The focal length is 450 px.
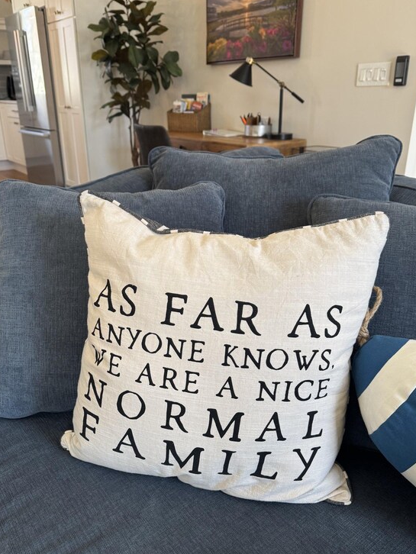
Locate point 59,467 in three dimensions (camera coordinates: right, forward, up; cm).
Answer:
(-27, 81, -35)

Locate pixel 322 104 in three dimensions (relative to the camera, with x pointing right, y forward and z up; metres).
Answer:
(0.73, 2.88, 1.10)

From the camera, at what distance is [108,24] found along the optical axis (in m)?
3.59

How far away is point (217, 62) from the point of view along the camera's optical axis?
3460 millimetres

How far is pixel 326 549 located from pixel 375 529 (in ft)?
0.30

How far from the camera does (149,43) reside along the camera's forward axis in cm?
372

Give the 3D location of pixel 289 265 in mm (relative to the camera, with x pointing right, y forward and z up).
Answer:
(121, 666, 16)

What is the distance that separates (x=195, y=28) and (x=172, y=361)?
12.0ft

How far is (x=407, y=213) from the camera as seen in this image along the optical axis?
2.72 ft

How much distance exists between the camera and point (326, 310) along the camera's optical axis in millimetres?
661

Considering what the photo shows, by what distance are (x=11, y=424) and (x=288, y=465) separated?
22.8 inches

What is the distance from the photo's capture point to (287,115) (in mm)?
3123

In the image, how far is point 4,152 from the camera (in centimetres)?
612

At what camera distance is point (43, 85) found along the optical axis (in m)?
4.37

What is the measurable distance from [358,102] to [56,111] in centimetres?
308

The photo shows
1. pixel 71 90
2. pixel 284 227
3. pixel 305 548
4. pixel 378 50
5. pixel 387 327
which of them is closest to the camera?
pixel 305 548

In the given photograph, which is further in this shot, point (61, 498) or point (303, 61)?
point (303, 61)

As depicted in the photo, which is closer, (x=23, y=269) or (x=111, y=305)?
(x=111, y=305)

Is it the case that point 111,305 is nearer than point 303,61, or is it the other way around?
point 111,305

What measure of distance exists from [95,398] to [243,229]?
49 centimetres

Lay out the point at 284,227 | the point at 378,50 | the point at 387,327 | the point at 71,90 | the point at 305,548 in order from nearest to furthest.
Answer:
the point at 305,548 → the point at 387,327 → the point at 284,227 → the point at 378,50 → the point at 71,90

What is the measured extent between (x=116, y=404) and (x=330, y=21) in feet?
9.05

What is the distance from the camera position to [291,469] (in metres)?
0.70
